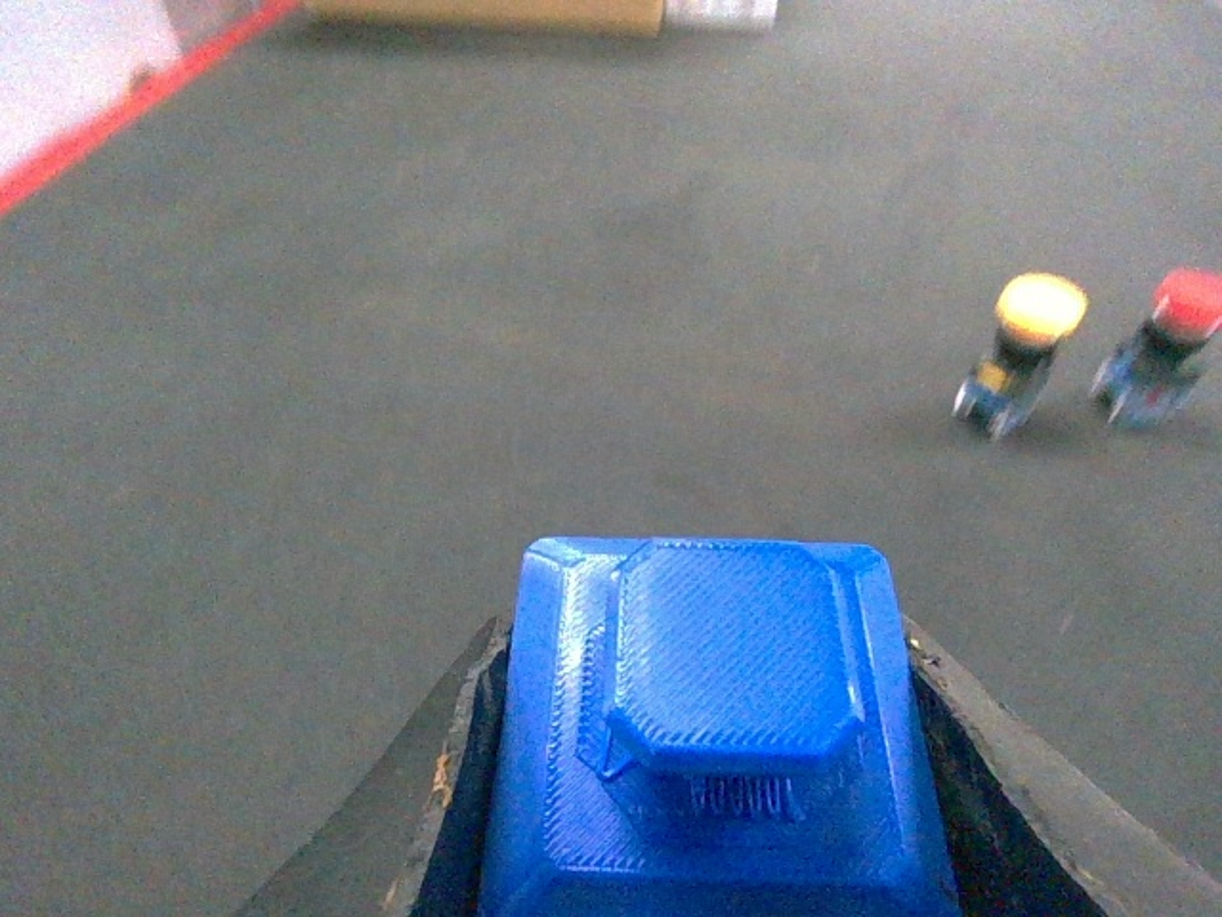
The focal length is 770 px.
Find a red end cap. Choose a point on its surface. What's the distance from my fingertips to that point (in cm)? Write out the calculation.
Where the fingertips would meet: pixel (695, 651), depth ≈ 10.0 cm
Red end cap: pixel (1190, 295), depth ≈ 39.4 cm
Ahead = object depth - fingertip depth = 39.4 - 10.0 = 29.4 cm
Right of the fingertips ≈ 28.0 cm
Down from the fingertips ≈ -11.6 cm
Total distance = √(ahead² + right² + down²) = √(29.4² + 28.0² + (-11.6)²) = 42.2 cm
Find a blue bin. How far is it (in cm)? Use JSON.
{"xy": [715, 746], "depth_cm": 6.4}
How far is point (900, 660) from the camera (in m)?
0.08
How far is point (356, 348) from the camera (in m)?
0.51
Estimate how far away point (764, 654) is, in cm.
7.1
